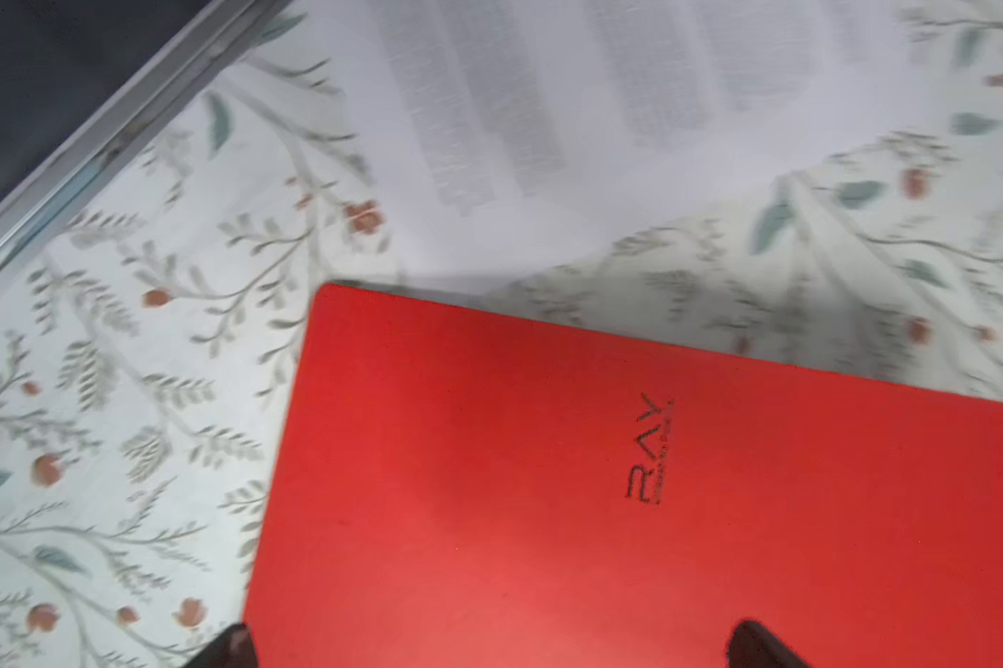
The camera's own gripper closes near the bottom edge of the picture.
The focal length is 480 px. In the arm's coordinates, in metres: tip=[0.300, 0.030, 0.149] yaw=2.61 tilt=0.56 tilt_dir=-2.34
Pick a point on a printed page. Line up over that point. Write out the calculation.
Printed page: pixel (578, 92)
Going straight down, the gripper lands at: (451, 537)
Offset right in the picture ≈ 0.064 m
Offset up in the picture ≈ 0.191 m
Picture right, in the arm's axes = (cos(yaw), sin(yaw)) = (cos(2.61), sin(2.61)) = (-0.862, 0.507)
Picture up, in the arm's axes = (-sin(yaw), cos(yaw)) = (-0.507, -0.862)
Move = offset right × picture right + offset up × picture up = 0.064 × (-0.862, 0.507) + 0.191 × (-0.507, -0.862) = (-0.152, -0.132) m
Target = tip + move = (0.300, 0.030) + (-0.152, -0.132) = (0.148, -0.102) m
Distance to move = √((-0.152)² + (-0.132)²) = 0.201 m
Already lined up (within 0.02 m)? 0.201 ≥ 0.02, so no
